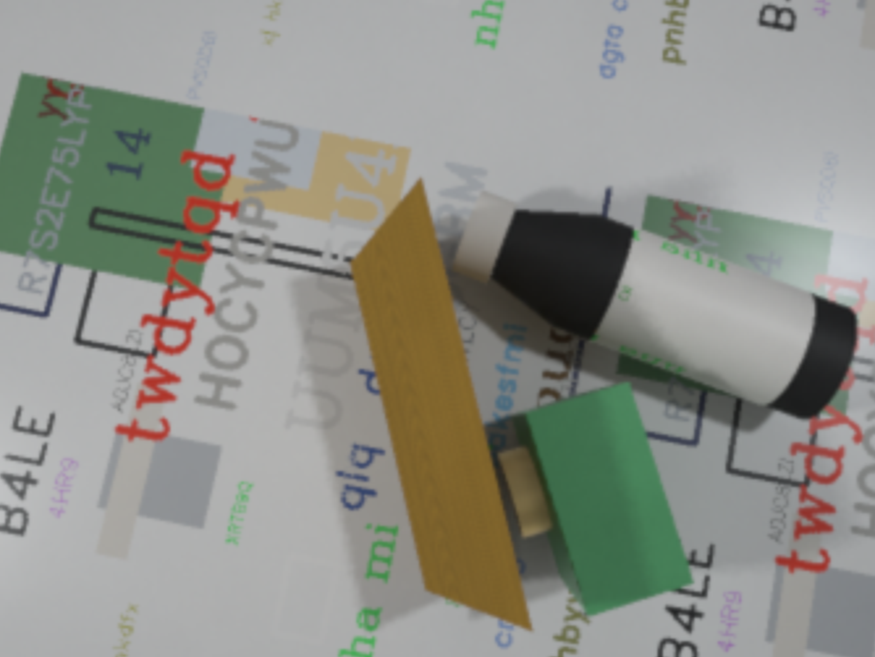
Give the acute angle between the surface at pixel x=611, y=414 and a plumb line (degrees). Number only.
90
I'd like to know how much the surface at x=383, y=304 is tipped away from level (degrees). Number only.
71
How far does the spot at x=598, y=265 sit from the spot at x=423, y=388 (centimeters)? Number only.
7
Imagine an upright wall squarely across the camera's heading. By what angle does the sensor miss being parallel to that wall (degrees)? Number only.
84
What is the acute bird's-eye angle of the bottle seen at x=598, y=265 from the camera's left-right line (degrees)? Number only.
21
